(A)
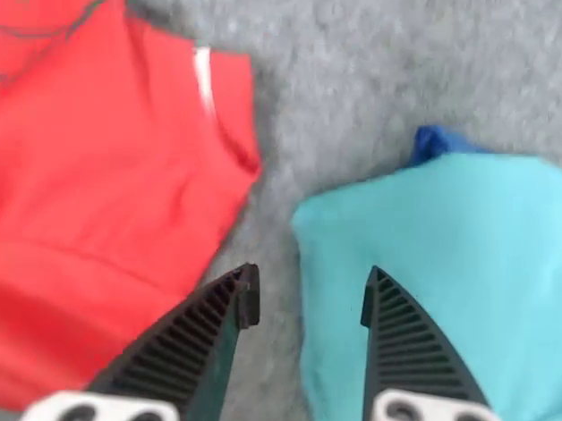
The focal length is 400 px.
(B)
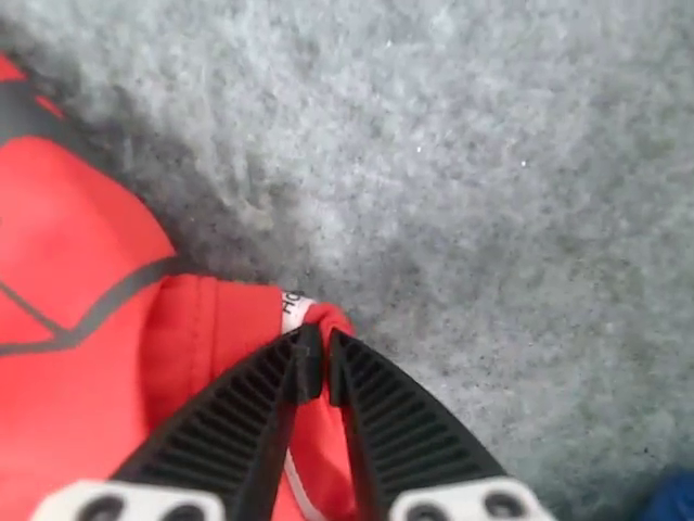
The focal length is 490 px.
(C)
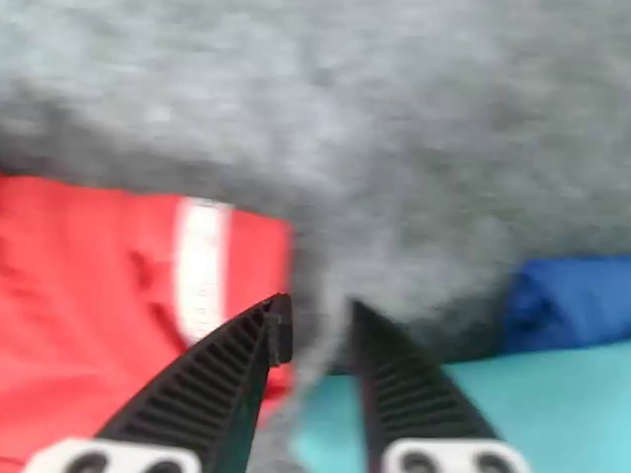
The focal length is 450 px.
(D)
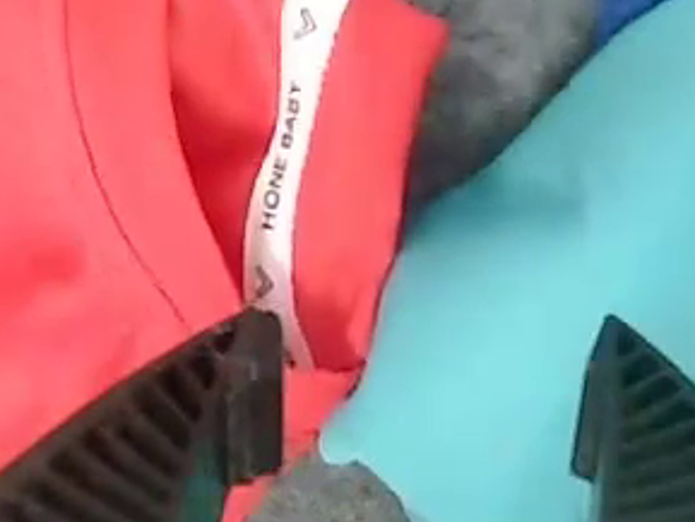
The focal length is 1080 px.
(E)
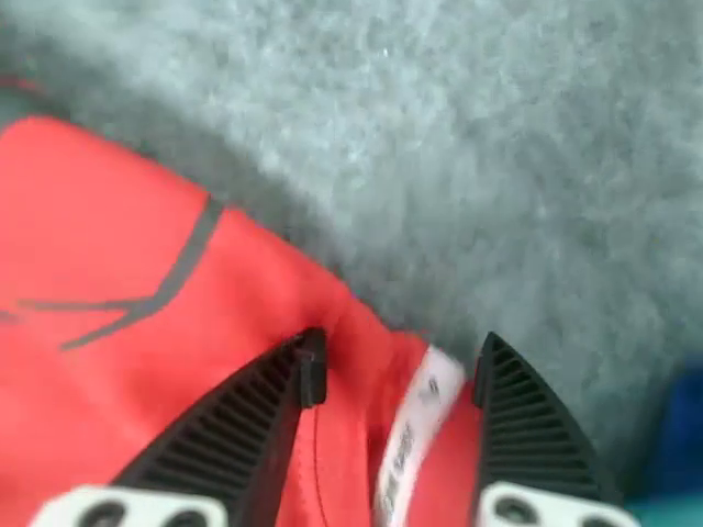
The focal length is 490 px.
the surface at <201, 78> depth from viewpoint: 0.11 m
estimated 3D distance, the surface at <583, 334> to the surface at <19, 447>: 0.15 m
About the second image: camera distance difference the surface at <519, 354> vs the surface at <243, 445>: 0.05 m
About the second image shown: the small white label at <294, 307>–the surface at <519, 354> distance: 0.07 m
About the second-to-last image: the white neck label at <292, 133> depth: 0.18 m
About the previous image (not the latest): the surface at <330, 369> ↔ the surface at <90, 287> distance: 0.04 m
